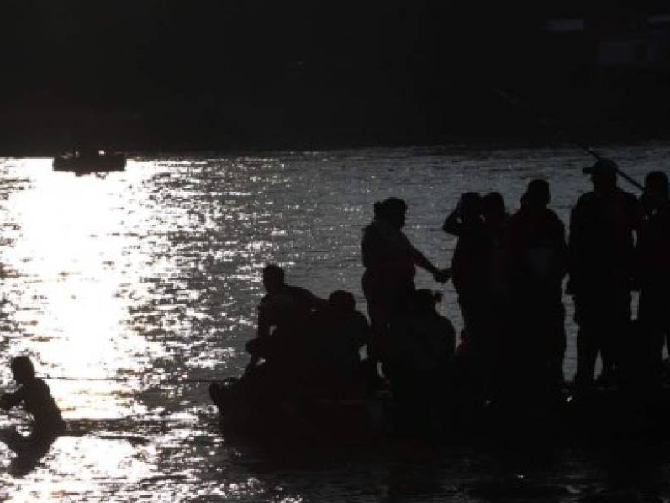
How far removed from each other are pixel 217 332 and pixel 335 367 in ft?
36.5

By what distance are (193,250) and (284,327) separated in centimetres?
3122

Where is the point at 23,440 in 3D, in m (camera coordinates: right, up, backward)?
(-2.81, -1.70, -17.95)

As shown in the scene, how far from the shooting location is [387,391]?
1707 cm

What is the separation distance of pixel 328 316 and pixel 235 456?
4.99ft

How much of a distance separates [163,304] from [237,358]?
8.18 meters

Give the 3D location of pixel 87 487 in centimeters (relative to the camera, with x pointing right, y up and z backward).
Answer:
(-195, -185, -1569)

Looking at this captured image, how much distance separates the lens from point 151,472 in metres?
16.3

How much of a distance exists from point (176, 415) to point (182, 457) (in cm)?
240

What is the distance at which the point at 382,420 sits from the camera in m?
16.6

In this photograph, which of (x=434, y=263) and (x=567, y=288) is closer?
(x=567, y=288)

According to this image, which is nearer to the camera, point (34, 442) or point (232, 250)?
point (34, 442)

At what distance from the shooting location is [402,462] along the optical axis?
16233mm

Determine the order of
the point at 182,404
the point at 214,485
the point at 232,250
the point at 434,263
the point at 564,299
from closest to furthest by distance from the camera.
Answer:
the point at 214,485, the point at 182,404, the point at 564,299, the point at 434,263, the point at 232,250

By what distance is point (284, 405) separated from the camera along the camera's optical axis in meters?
16.8

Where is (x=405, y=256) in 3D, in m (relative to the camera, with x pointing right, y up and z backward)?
(0.59, -0.04, -16.77)

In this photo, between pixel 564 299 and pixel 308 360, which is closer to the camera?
pixel 308 360

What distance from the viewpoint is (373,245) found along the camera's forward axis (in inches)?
661

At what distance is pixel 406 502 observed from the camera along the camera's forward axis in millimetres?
14945

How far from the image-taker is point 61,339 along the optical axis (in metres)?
26.7

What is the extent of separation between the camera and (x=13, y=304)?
108 feet

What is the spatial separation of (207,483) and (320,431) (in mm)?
1283

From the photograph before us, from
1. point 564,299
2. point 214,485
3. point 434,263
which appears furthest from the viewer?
point 434,263
